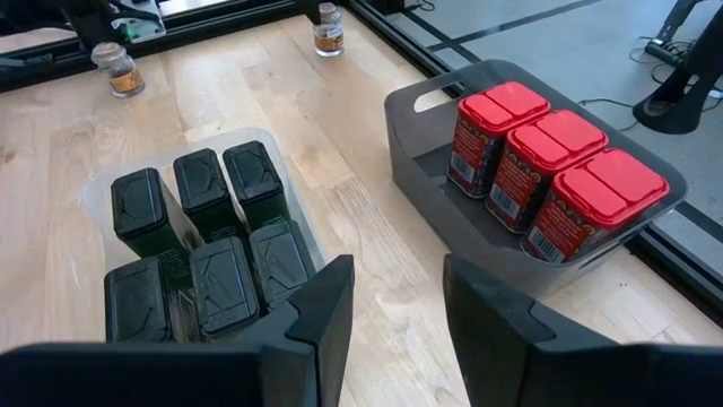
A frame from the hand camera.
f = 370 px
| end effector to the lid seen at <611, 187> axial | 5.1 inches |
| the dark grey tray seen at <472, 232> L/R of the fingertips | right |
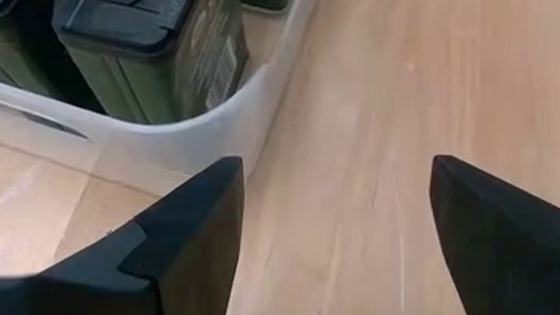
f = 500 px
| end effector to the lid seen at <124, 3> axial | 0.8 inches |
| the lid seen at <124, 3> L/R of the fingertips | left |
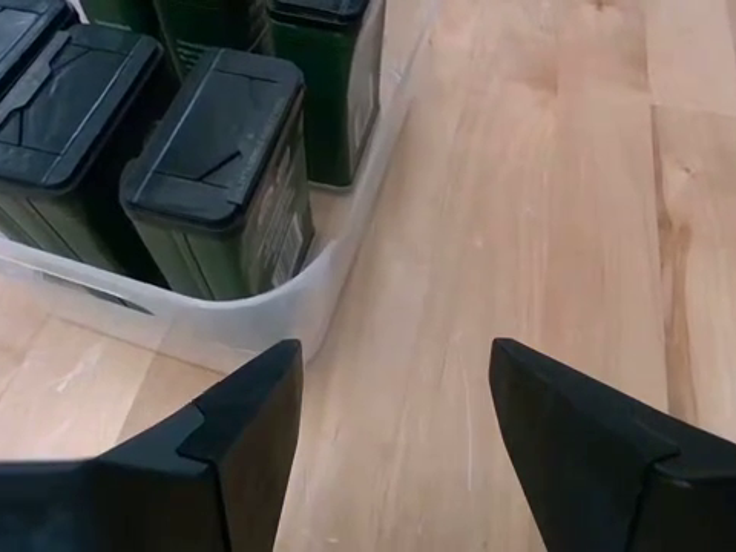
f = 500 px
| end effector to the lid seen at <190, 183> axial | 0.7 inches |
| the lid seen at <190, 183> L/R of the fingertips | left |
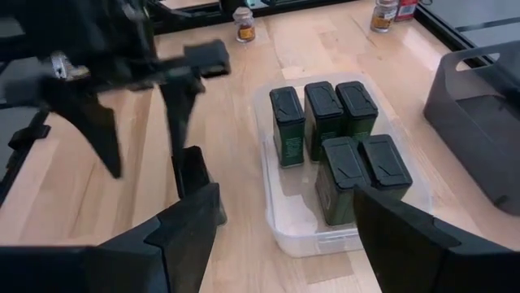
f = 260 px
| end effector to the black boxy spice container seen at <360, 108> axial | 7.0 inches |
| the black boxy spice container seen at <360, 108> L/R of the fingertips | right |
